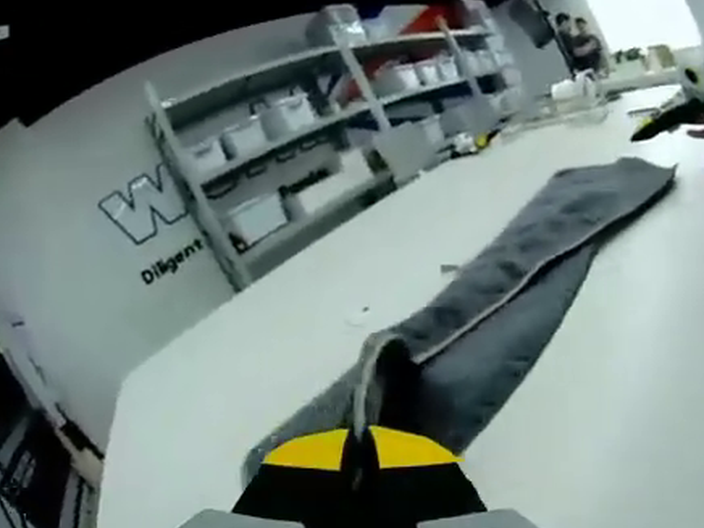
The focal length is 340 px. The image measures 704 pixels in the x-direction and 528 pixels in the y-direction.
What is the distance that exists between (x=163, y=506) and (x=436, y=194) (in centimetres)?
92.6

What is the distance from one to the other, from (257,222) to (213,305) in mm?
756

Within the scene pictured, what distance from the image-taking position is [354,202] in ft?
10.029

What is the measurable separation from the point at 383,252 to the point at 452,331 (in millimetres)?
374

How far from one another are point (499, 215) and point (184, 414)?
0.605 meters

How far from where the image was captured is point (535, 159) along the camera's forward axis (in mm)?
789

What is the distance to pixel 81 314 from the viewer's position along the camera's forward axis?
1.835 metres

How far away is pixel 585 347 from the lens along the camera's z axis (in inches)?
8.55

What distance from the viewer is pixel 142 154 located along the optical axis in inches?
85.41

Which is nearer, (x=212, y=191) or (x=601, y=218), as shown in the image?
(x=601, y=218)

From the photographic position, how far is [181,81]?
2300 millimetres

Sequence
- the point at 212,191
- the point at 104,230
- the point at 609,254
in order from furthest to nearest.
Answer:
1. the point at 212,191
2. the point at 104,230
3. the point at 609,254

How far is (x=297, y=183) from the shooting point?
2858 millimetres

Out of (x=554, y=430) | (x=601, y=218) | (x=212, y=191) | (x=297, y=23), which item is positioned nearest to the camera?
(x=554, y=430)

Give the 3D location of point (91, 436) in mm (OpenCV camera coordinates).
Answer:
(-1915, 1226, 1715)

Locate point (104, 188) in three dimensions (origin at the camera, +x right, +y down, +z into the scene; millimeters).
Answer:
(-1822, -582, 2000)

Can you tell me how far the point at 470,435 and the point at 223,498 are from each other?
226mm

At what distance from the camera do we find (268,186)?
272.3 cm

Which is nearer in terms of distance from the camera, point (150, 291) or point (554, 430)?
point (554, 430)

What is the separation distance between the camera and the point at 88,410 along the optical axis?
175.1cm

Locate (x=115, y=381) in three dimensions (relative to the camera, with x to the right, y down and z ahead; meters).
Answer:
(-1.711, 0.824, 1.932)
